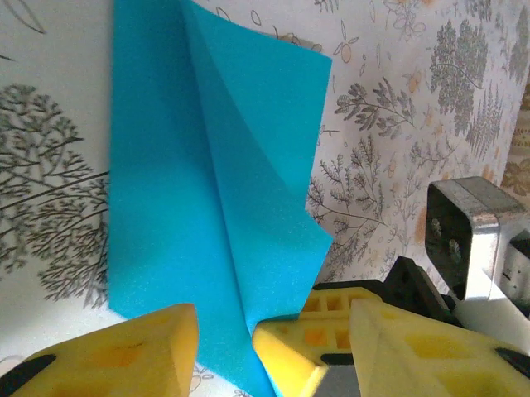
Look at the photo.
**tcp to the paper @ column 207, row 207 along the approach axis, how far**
about 40 millimeters

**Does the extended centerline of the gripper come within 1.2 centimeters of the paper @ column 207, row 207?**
no

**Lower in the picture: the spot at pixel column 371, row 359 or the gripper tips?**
the spot at pixel column 371, row 359

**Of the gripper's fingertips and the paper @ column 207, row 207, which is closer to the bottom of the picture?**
the gripper's fingertips

